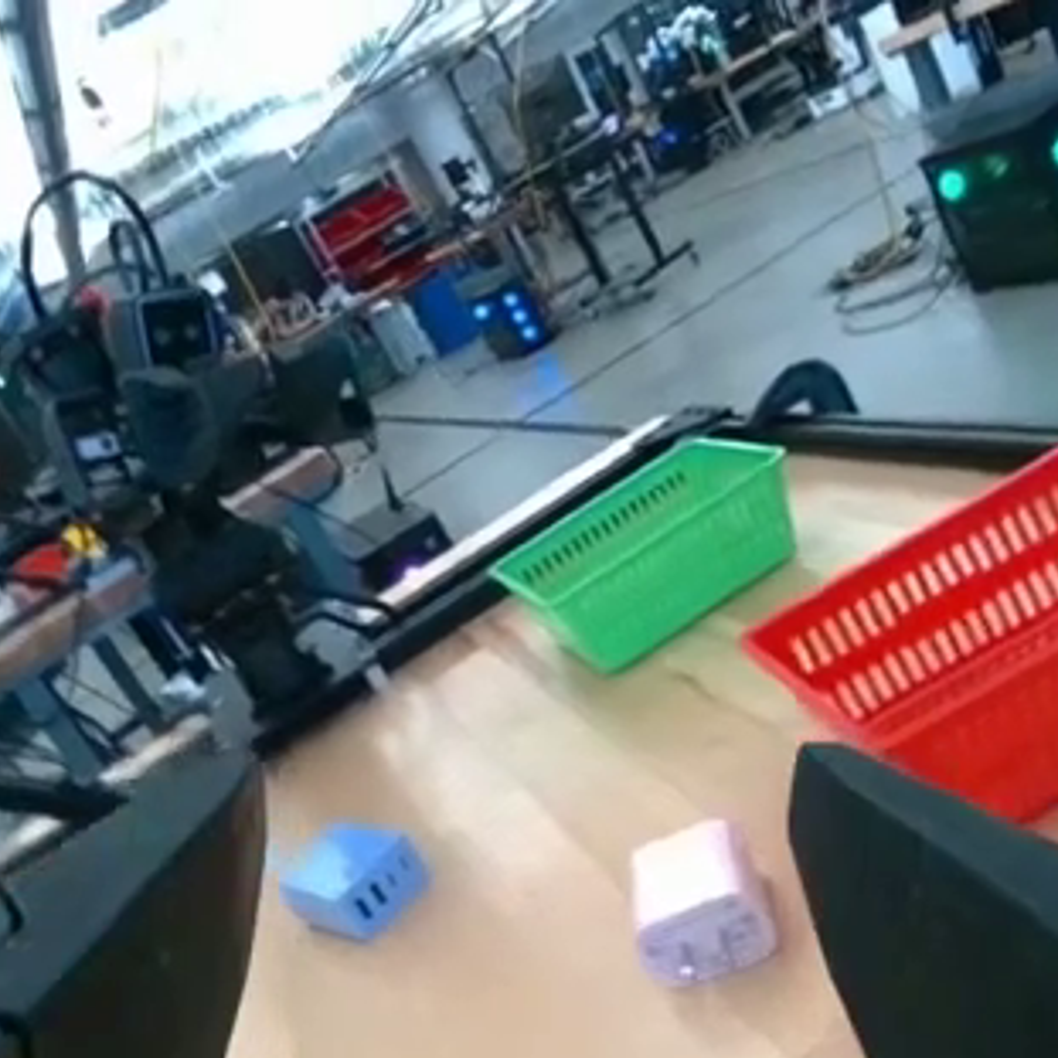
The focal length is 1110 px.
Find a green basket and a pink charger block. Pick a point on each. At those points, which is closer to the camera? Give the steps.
Green basket: at (665, 546), depth ~ 57.8 cm
Pink charger block: at (702, 916), depth ~ 35.0 cm
Compare the depths: 35.0 < 57.8
Closer: pink charger block
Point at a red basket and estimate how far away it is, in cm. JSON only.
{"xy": [1022, 699], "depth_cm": 31.8}
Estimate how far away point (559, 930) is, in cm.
42.1
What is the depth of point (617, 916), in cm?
41.0
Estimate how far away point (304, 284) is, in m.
4.983
